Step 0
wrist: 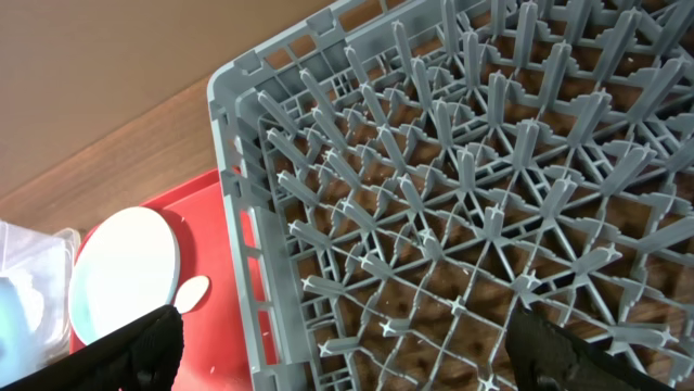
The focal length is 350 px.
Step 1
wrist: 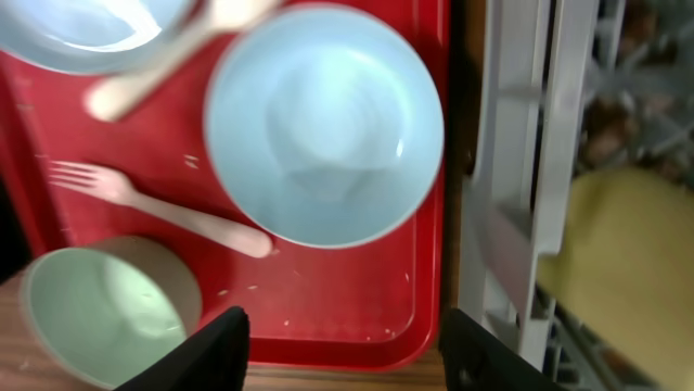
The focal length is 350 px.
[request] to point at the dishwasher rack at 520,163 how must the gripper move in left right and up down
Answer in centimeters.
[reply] right by 7.7 and up by 2.0
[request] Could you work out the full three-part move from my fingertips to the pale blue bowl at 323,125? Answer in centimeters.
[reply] left by 1.3, up by 2.0 and forward by 14.3
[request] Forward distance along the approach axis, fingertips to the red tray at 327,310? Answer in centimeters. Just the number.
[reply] 13.2
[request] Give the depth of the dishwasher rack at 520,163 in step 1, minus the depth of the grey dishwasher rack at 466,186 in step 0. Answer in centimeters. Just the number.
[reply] -18.4
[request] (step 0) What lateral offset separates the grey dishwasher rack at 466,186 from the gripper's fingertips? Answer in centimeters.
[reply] right by 11.7
